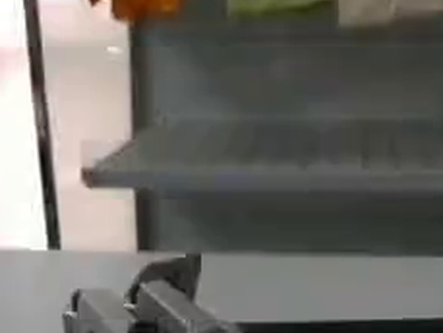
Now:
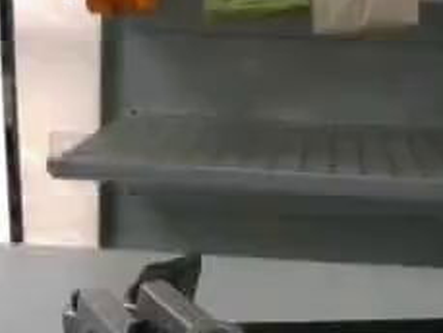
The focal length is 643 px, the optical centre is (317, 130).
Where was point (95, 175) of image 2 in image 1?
[129, 182]
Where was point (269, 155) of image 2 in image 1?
[301, 155]
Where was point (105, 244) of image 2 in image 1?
[143, 250]
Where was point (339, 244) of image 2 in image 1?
[378, 243]
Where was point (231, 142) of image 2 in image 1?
[262, 143]
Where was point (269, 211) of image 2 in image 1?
[305, 212]
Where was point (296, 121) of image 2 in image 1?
[328, 119]
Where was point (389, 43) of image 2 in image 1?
[419, 35]
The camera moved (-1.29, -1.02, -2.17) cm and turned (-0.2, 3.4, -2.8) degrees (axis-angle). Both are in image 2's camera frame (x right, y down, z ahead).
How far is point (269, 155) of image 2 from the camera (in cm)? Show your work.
Match in image 1: (301, 155)
Lens distortion: small
Without the rotation = (301, 155) rotated by (0.2, -3.4, 2.8) degrees = (262, 151)
Parallax in x = 262 - 269 = -7 px, too small to triangulate
Estimated depth ~ 128.0 cm
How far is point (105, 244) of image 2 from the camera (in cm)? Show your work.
Match in image 1: (143, 250)
Lens distortion: small
Without the rotation = (143, 250) rotated by (0.2, -3.4, 2.8) degrees = (96, 240)
Parallax in x = 96 - 105 = -9 px, too small to triangulate
Estimated depth ~ 160.1 cm
